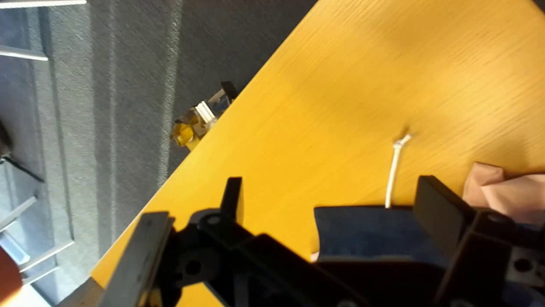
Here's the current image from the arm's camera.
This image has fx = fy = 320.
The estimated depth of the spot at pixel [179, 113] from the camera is 153.8cm.
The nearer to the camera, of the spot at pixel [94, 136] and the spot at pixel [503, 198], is the spot at pixel [503, 198].
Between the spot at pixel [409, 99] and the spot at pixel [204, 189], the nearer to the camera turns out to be the spot at pixel [409, 99].
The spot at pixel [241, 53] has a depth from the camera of 129.0cm.
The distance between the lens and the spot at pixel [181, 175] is 51.5cm.
